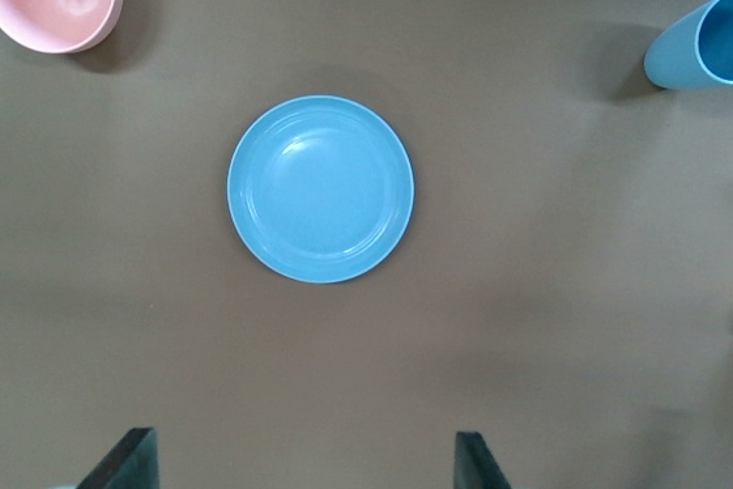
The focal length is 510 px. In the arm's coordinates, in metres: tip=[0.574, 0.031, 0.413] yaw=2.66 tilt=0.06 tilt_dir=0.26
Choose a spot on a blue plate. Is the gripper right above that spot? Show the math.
Blue plate: pixel (322, 187)
Going straight down, the gripper lands at: (348, 255)
Error right in the picture ≈ -0.028 m
Error up in the picture ≈ 0.075 m
Picture right, in the arm's axes = (cos(yaw), sin(yaw)) = (cos(2.66), sin(2.66)) = (-0.886, 0.463)
Picture up, in the arm's axes = (-sin(yaw), cos(yaw)) = (-0.463, -0.886)
Move = error right × picture right + error up × picture up = -0.028 × (-0.886, 0.463) + 0.075 × (-0.463, -0.886) = (-0.010, -0.079) m
New position = tip + move = (0.574, 0.031) + (-0.010, -0.079) = (0.564, -0.048) m
Length of the move = √((-0.010)² + (-0.079)²) = 0.080 m
Lined up (within 0.02 m)? 0.080 ≥ 0.02, so no
